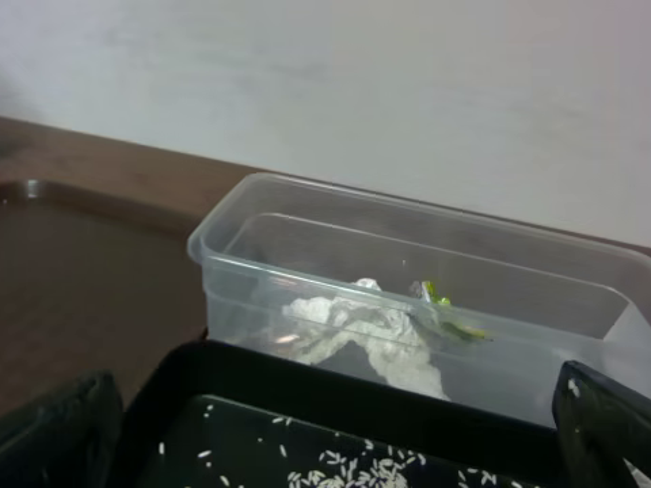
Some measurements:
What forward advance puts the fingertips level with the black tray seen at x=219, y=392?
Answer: 5.7 inches
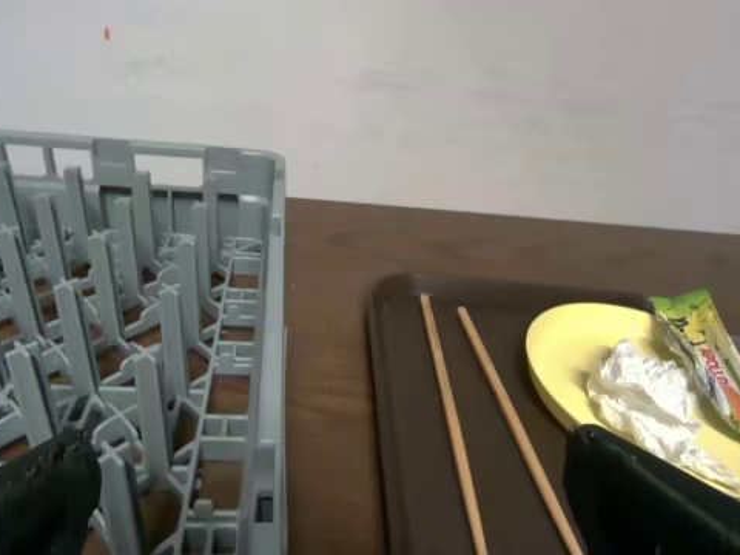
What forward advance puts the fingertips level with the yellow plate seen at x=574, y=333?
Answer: 10.8 inches
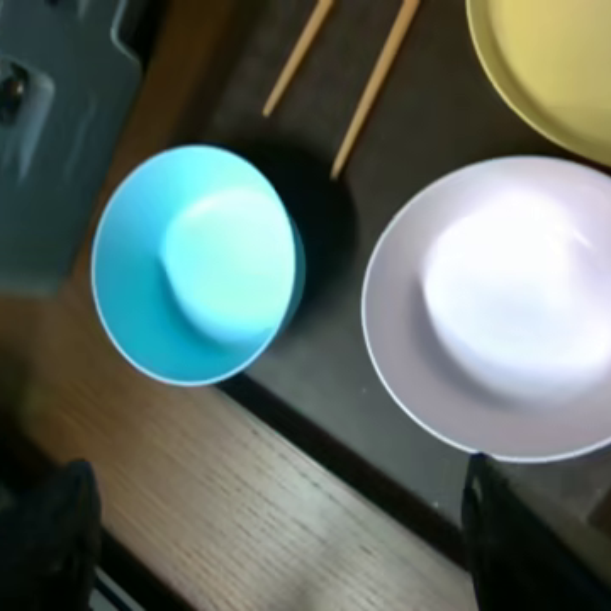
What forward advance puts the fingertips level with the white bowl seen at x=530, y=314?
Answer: 6.1 inches
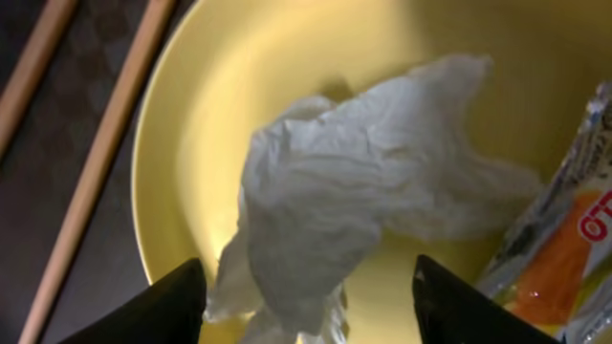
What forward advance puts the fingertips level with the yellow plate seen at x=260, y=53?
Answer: 2.1 inches
